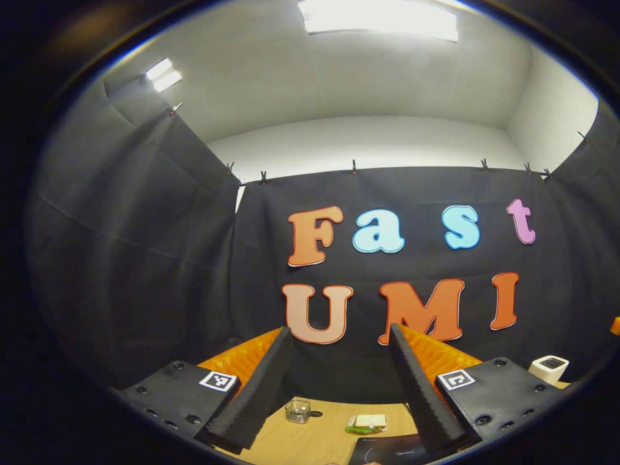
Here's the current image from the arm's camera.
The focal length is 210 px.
### Could you estimate how far the surface at x=478, y=340 is from the camera?
18.4 inches

### Would you say the surface at x=471, y=175 sits under 60 inches away from the camera? True or false?
true

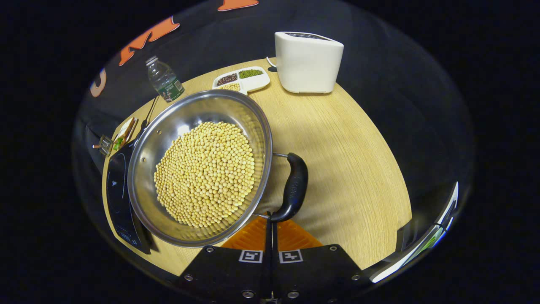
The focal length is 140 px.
### Could you estimate how far the surface at x=262, y=218 is from the camera?
4.9 inches

### Would you say the surface at x=355, y=240 sits under 10 inches away from the camera? True or false?
true

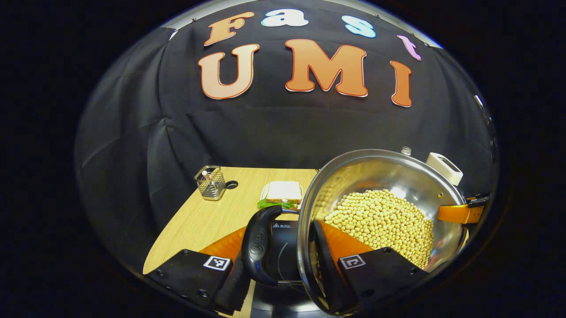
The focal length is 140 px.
### Could you estimate how far the surface at x=248, y=65 is from the camera?
16.8 inches

### Would you say the surface at x=267, y=247 sits under 2 inches away from the camera? True or false?
false

